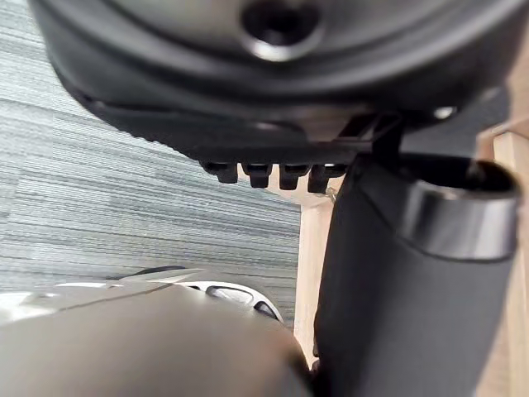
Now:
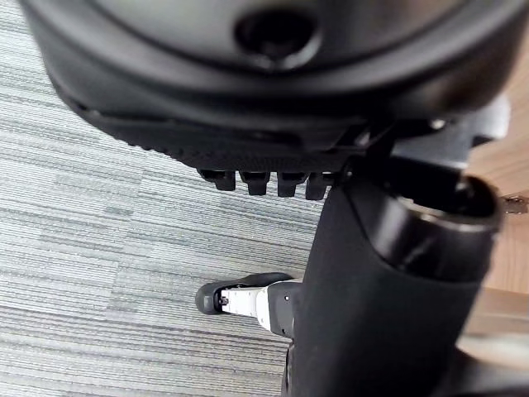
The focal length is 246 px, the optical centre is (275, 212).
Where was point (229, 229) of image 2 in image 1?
[120, 227]
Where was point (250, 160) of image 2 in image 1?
on the gripper
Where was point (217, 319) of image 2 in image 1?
hidden
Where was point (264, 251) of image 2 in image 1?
[159, 247]
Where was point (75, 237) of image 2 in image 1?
out of view
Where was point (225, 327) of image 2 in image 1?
hidden
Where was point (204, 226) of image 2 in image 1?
[92, 225]
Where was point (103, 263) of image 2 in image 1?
out of view
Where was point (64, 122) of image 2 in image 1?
out of view
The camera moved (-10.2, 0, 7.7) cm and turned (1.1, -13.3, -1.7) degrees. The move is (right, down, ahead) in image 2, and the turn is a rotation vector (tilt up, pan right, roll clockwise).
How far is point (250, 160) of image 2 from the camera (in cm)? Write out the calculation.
Same point in image 1: it moves with the camera, so can't triangulate
Depth ≈ 6.8 cm
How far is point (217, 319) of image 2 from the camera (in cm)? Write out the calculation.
Same point in image 1: hidden, so can't triangulate
Depth ≈ 46.3 cm
